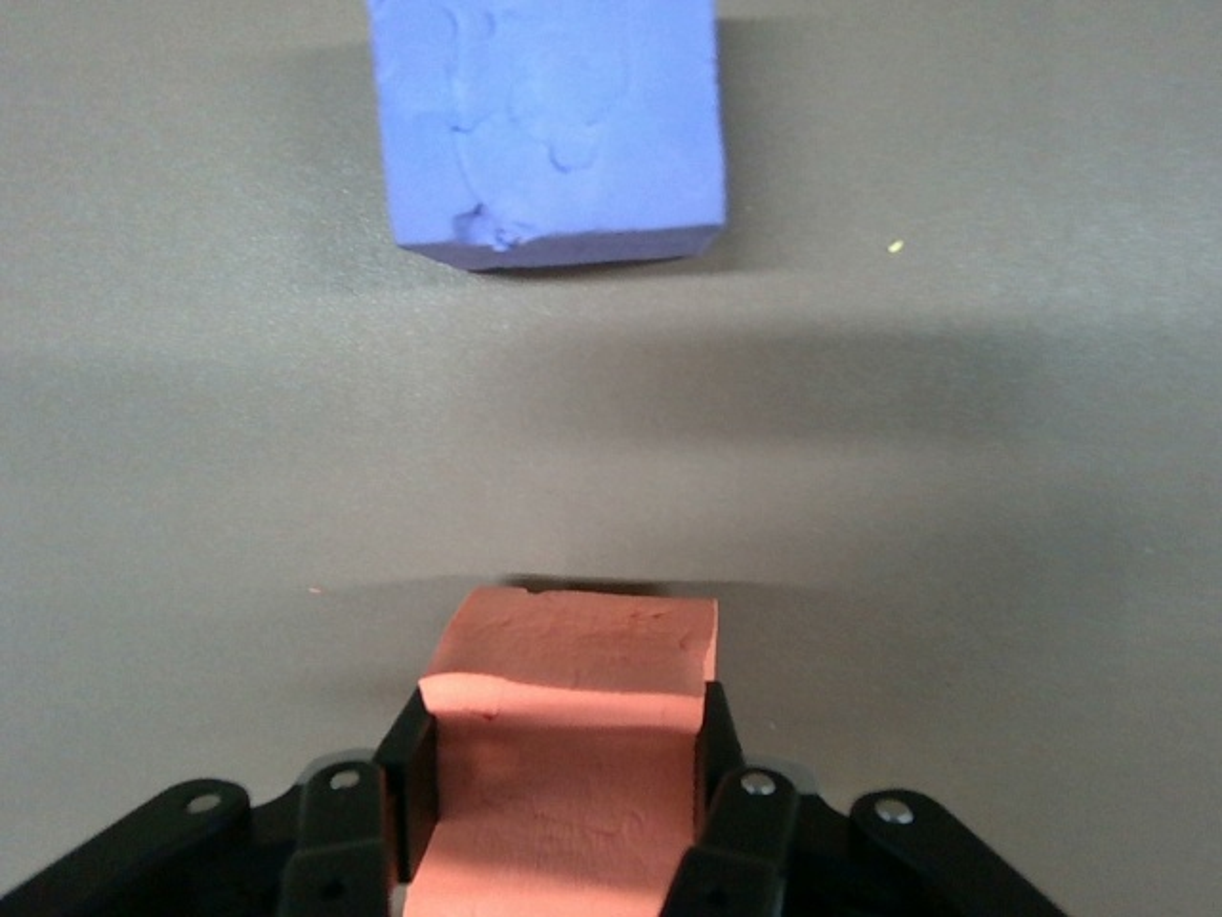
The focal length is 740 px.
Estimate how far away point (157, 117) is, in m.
0.187
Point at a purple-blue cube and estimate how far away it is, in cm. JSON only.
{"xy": [554, 125], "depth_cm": 13.3}
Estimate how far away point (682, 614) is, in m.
0.184
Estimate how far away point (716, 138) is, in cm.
13.3
